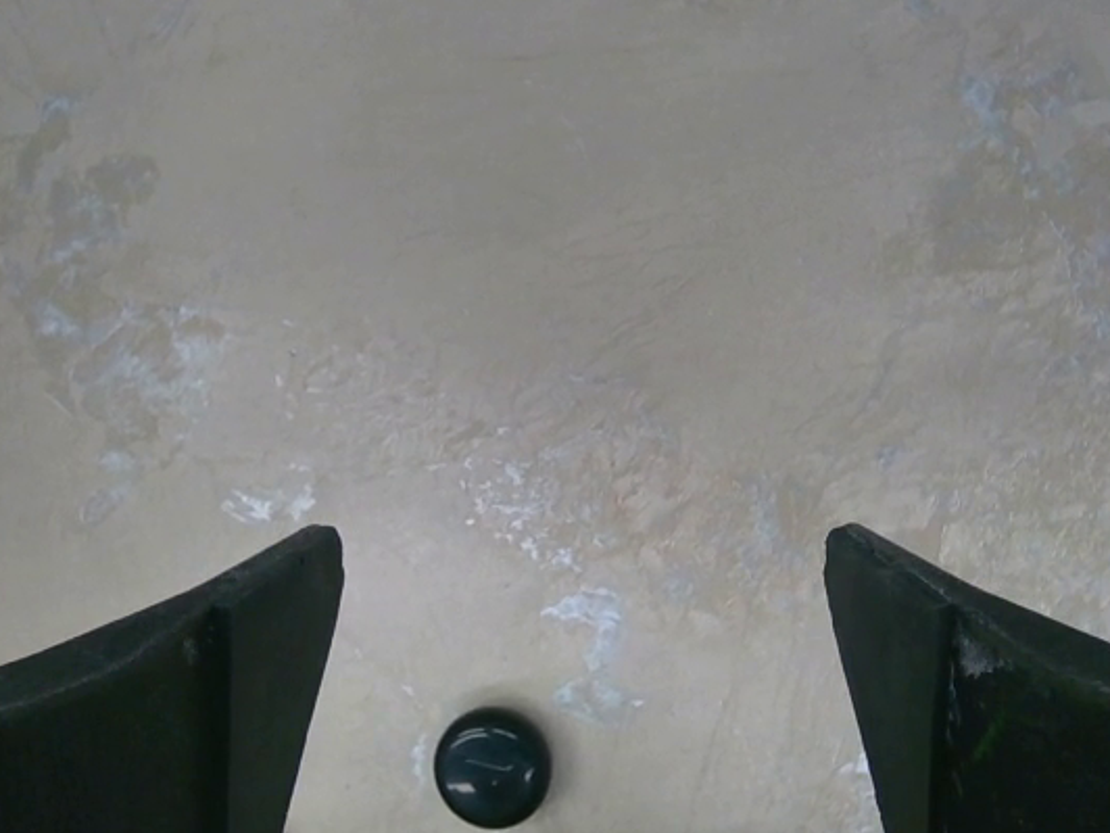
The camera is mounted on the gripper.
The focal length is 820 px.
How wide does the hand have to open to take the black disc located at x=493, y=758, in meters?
0.047

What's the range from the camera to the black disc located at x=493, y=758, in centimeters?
32.9

